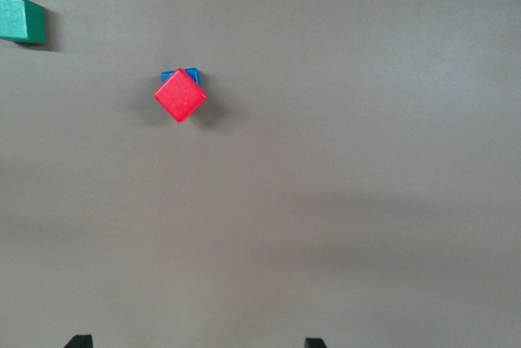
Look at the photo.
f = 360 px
Q: Which side of the green cube near (16, 20) do I nudge, left or right, so it ends up closer to the middle of the image?
A: left
Q: Numbering them 1 and 2 from the left in this photo, which gets number 1, the green cube near (16, 20) or the red block near (179, 96)?
A: the green cube
Q: If the photo is revealed on screen with an upward wipe, which of the red block near (179, 96) or the green cube near (16, 20) shows up first?
A: the red block
